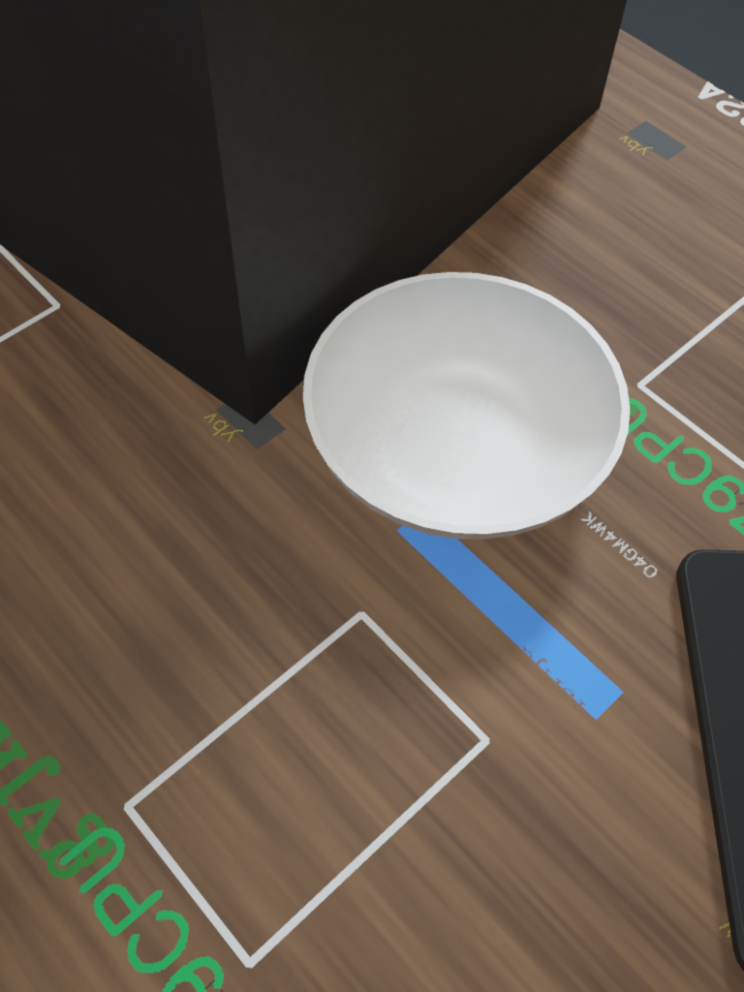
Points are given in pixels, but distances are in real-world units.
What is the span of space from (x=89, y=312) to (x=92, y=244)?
0.050 metres

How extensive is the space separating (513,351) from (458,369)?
0.078 feet

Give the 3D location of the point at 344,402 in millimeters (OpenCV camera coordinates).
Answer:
(-11, -37, 397)

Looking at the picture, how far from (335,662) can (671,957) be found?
0.461 ft

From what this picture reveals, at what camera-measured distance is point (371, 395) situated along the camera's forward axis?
0.407 metres

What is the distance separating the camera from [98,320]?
0.434 meters

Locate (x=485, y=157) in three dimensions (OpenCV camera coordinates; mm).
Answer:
(50, -148, 439)

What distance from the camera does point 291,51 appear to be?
0.292 meters

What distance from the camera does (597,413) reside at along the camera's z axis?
15.35 inches

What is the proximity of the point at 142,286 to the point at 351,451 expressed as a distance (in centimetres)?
10.2

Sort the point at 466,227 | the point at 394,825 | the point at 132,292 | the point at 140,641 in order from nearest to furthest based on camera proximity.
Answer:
the point at 394,825 → the point at 140,641 → the point at 132,292 → the point at 466,227

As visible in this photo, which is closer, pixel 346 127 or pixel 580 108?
pixel 346 127

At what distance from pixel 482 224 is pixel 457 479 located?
14.5 cm

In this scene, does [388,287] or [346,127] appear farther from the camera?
[388,287]

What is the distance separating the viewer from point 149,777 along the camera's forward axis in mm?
331

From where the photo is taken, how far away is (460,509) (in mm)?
382

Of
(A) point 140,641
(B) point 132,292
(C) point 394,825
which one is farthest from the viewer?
(B) point 132,292

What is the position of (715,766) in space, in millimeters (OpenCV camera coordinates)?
(112, 89, 329)

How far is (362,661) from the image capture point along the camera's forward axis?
0.354m

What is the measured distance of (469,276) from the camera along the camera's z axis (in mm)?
407

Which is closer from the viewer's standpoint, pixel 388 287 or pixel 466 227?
pixel 388 287

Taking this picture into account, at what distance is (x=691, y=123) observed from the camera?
1.676 ft

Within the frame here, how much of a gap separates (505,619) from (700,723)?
75 millimetres
